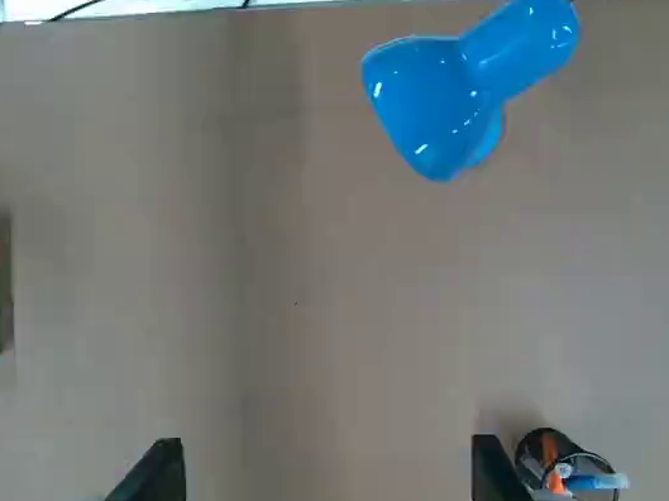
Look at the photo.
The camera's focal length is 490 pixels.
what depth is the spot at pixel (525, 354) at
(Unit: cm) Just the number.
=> 62.3
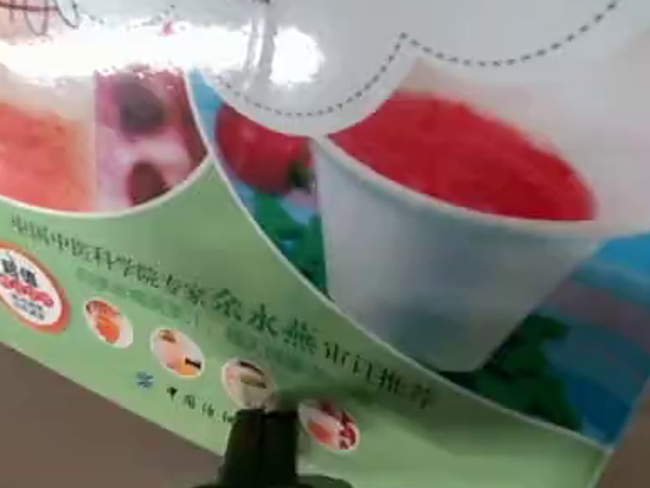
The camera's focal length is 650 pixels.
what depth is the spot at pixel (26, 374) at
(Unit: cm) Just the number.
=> 31.7
